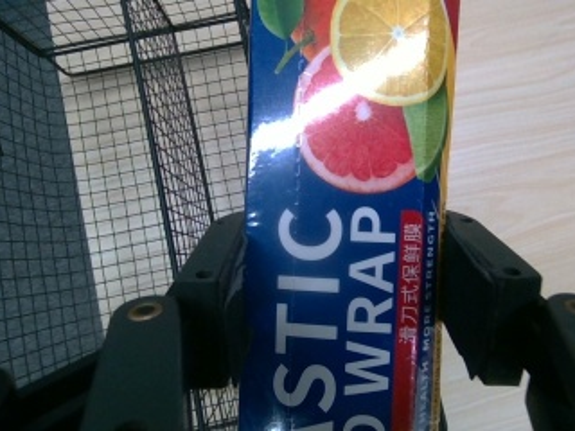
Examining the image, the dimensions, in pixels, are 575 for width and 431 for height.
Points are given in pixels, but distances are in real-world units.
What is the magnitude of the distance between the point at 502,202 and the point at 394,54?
0.343m

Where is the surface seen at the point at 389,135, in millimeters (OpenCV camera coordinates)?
(22, -17, 82)

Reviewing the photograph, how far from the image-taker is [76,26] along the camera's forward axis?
0.397m

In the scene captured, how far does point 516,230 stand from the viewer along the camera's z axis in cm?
36.6

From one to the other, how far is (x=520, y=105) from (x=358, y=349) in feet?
1.301

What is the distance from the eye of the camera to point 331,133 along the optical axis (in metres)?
0.084

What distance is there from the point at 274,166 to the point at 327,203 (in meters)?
0.015

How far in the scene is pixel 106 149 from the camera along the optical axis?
383mm

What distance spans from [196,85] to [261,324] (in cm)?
34.5

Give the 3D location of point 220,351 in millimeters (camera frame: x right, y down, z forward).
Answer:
(-12, 25, 73)

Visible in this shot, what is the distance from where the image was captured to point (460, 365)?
1.145 ft

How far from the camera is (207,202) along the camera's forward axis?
0.368 meters

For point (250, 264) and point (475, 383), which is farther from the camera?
point (475, 383)

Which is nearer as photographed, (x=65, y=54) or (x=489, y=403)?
(x=489, y=403)

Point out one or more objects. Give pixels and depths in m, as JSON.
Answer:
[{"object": "box", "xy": [345, 180], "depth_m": 0.083}]

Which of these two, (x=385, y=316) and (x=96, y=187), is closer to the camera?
(x=385, y=316)

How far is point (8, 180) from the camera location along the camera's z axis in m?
1.032

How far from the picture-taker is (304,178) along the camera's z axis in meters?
0.085
